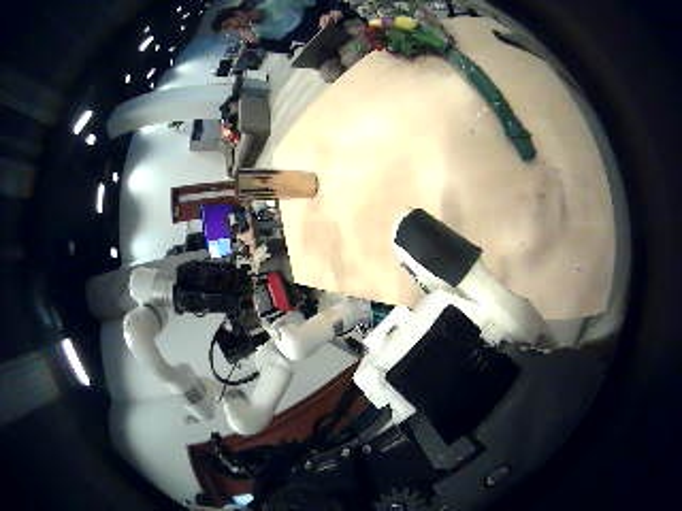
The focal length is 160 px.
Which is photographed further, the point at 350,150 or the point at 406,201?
the point at 350,150

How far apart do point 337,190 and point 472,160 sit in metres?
0.386

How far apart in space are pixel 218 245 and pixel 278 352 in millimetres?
2005

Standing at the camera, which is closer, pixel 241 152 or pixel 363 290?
pixel 363 290

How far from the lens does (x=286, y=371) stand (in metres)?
0.400

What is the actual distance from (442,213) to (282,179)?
45.7 centimetres

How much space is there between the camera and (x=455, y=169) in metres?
0.256

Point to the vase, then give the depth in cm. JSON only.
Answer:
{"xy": [280, 184], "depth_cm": 47.2}

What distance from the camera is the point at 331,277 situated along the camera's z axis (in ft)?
2.066

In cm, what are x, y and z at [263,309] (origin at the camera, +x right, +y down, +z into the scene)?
(-93.5, 75.2, 190.4)

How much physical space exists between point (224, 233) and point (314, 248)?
170.6 cm

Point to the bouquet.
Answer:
[480, 81]

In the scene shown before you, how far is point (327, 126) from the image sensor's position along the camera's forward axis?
18.86 inches

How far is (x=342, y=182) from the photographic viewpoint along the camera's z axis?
0.490 metres

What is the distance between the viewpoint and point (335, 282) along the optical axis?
616 millimetres

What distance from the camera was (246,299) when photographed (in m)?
0.279

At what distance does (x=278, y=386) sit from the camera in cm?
37.2

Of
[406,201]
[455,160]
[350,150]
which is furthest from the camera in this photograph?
[350,150]

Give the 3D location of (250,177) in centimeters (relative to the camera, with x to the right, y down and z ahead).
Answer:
(-24.9, -21.6, 41.2)
